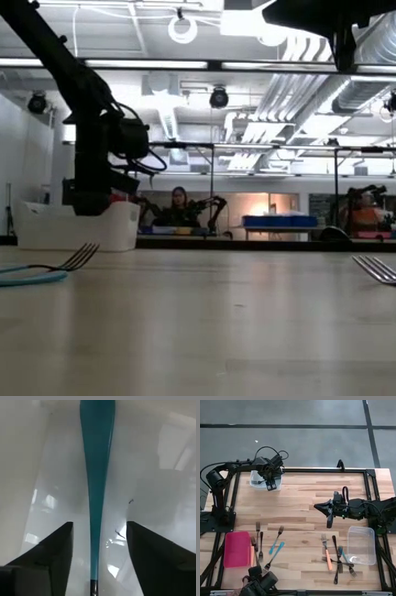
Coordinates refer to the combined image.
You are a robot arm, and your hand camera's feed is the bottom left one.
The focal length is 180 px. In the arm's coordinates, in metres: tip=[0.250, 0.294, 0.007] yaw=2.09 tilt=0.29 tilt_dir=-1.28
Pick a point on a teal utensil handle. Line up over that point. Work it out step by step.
Teal utensil handle: pixel (97, 454)
Going straight down, the gripper lands at: (103, 527)
Gap right in the picture: about -0.005 m
Gap up in the picture: about 0.046 m
Picture right, in the arm's axes = (cos(yaw), sin(yaw)) = (cos(2.09), sin(2.09)) = (-0.496, 0.868)
Picture up, in the arm's axes = (-sin(yaw), cos(yaw)) = (-0.868, -0.496)
Move = gap right * picture right + gap up * picture up = -0.005 * (-0.496, 0.868) + 0.046 * (-0.868, -0.496) = (-0.037, -0.027) m
Goal = tip + move = (0.250, 0.294) + (-0.037, -0.027) = (0.213, 0.267) m
Distance to move = sqrt((-0.037)^2 + (-0.027)^2) = 0.046 m
Lined up before moving (within 0.02 m)? 0.046 >= 0.02, so no
